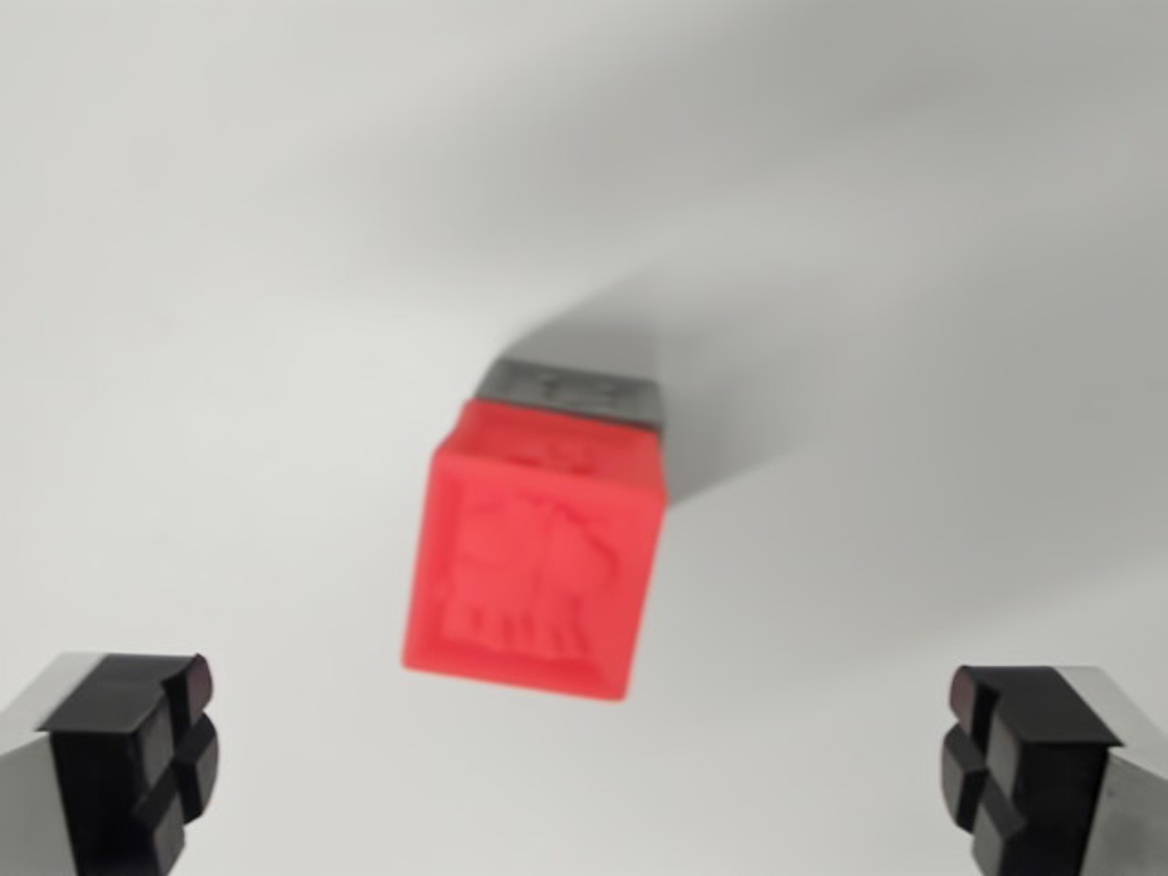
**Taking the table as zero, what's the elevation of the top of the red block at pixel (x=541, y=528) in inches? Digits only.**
4.2

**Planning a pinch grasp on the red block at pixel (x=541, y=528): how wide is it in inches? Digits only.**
2.1

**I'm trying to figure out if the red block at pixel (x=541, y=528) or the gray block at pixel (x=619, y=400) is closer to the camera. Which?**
red block

